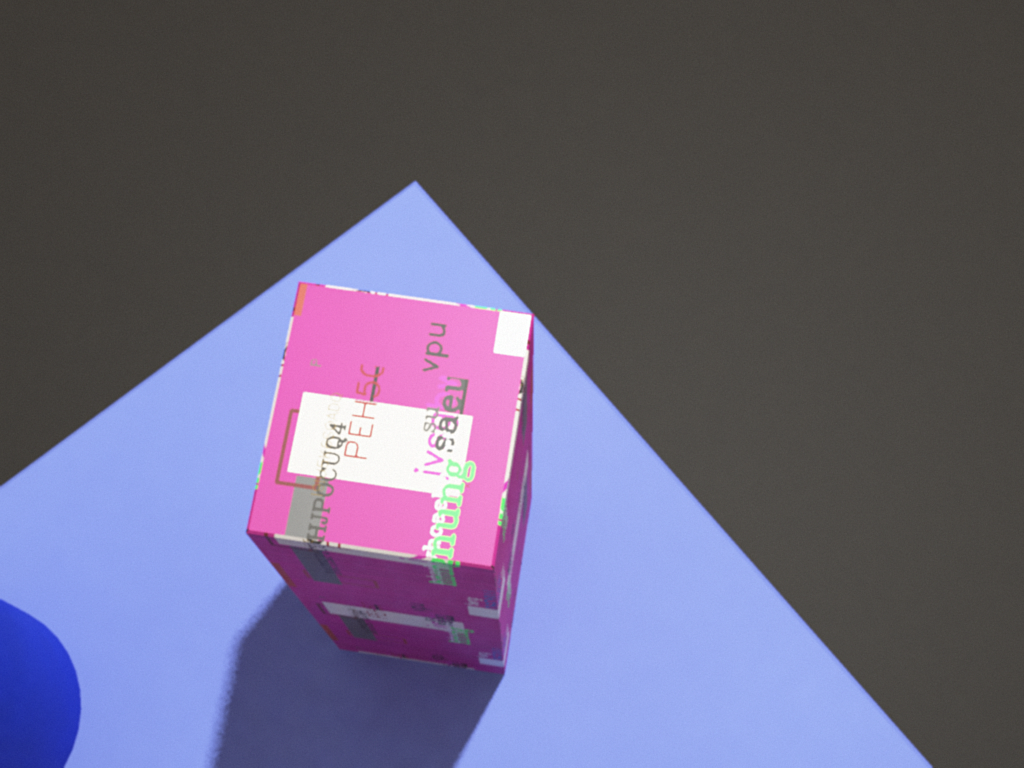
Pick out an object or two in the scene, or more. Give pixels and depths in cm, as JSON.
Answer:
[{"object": "box", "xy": [401, 473], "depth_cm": 41.5}]

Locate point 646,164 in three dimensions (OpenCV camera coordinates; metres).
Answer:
(0.130, -0.213, 1.474)

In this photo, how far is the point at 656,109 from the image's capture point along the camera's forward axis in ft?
4.90

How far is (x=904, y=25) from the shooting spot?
1.52m

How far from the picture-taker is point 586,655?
61.7cm

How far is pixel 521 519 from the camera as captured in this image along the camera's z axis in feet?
1.82

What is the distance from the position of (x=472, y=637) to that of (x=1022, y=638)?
0.93m

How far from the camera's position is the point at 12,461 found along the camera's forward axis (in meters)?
1.39

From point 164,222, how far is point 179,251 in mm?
34

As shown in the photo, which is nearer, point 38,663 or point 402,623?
point 402,623

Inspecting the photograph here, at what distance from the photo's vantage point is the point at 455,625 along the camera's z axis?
510mm

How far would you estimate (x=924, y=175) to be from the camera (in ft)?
4.82

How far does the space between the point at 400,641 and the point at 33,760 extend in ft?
0.47

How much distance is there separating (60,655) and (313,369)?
244mm

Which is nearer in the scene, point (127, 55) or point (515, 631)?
point (515, 631)

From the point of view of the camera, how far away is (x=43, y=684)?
566 millimetres

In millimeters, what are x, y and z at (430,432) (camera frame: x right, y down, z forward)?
(-22, 13, 419)

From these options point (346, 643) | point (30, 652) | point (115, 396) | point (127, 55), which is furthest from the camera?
point (127, 55)
